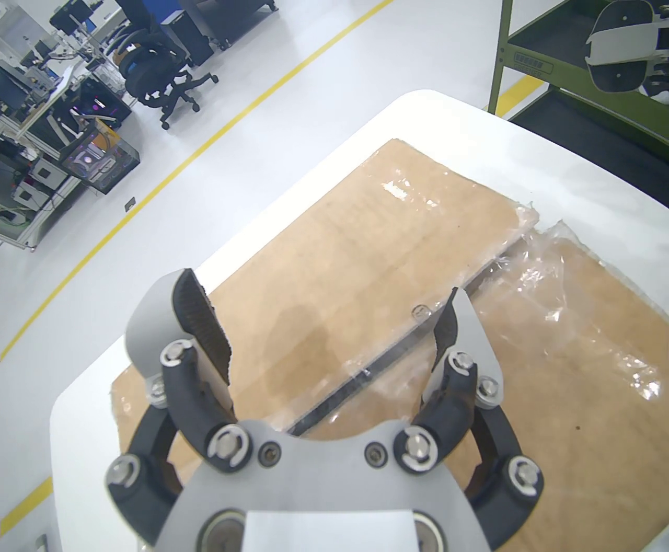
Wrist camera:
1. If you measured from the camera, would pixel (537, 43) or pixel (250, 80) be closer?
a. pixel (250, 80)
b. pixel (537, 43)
b
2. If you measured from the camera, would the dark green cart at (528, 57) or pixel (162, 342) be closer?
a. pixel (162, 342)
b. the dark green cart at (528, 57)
a
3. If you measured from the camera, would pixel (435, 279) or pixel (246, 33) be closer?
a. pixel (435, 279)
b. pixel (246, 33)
a
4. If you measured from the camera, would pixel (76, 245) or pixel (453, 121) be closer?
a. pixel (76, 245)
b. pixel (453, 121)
b
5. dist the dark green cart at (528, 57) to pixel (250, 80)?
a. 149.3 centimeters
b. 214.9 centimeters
b
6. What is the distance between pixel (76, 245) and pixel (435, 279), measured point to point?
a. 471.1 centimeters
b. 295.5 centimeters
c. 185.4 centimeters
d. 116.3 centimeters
b
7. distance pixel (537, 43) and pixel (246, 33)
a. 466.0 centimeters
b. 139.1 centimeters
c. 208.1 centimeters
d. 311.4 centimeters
d
